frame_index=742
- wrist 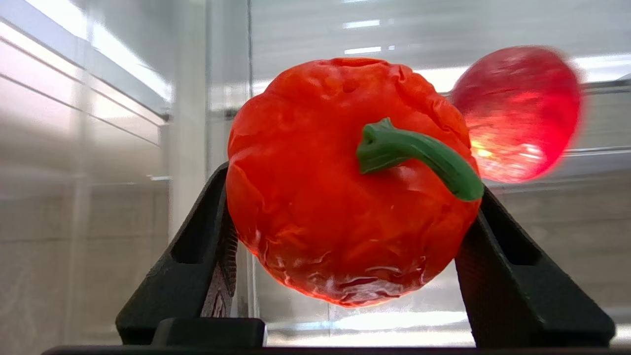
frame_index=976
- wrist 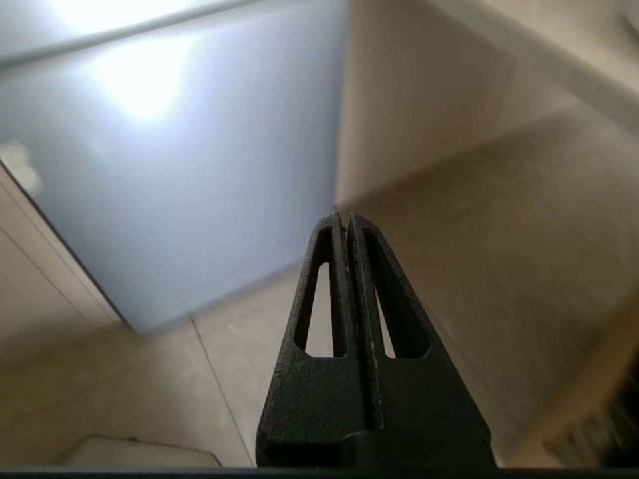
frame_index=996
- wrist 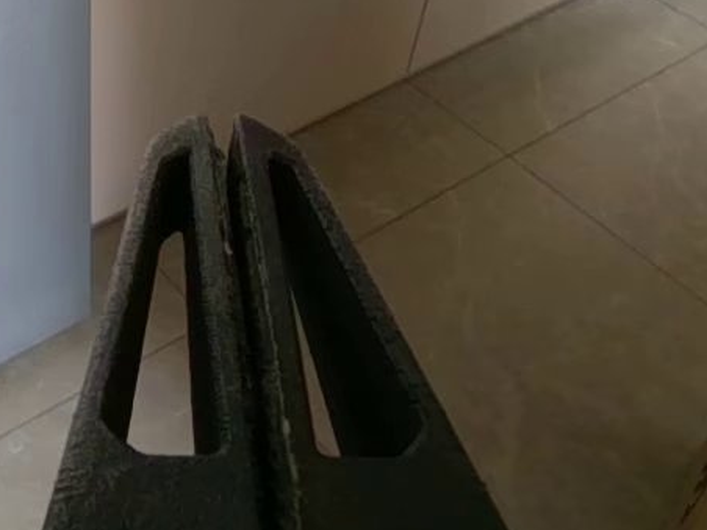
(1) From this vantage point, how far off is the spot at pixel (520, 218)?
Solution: Roughly 62.3in from the viewpoint.
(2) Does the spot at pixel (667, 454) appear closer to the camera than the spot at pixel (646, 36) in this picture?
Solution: Yes.
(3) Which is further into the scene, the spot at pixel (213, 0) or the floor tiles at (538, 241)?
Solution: That would be the floor tiles at (538, 241).
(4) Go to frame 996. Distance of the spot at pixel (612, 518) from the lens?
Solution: I'd say 50.6in.
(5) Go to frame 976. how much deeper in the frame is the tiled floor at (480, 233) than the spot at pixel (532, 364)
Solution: 10.0in more distance.
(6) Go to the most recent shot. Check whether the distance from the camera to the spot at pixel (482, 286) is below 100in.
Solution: Yes.
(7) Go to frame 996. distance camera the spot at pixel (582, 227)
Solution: It's roughly 62.7in from the lens.
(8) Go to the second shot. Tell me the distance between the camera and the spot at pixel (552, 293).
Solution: The camera is 50.3in from the spot at pixel (552, 293).
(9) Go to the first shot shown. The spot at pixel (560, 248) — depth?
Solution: It's about 40.0in away.
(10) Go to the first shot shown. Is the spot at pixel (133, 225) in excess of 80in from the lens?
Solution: No.
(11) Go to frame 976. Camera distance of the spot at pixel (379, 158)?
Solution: Approximately 48.8in.
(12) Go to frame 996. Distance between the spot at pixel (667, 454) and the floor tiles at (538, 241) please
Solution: It comes to 13.7in.
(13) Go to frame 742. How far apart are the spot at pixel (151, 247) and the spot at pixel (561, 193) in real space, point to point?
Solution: I get 55.8in.
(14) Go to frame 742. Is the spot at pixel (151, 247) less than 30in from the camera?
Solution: No.
